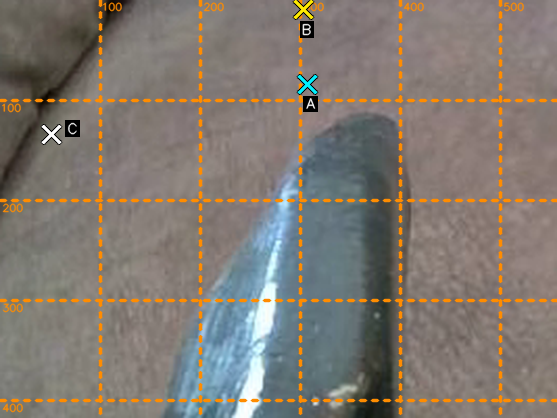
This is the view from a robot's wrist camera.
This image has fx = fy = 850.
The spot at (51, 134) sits 11.3 inches from the camera.
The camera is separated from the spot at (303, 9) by 12.2 inches.
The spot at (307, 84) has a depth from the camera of 11.0 inches.
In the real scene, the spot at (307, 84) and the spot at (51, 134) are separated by 3.4 inches, point to point.
